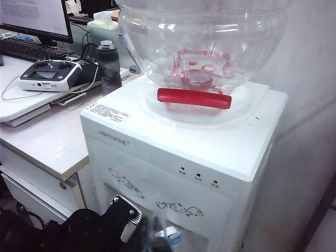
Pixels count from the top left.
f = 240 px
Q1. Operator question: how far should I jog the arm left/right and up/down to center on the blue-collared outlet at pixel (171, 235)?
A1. right by 0.3 inches; down by 11.6 inches

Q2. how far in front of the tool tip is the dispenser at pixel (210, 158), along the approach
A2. approx. 7.4 inches

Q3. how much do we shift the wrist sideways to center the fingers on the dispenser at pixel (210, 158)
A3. right by 2.3 inches

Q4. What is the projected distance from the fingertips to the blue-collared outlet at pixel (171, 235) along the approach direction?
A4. approx. 7.5 inches

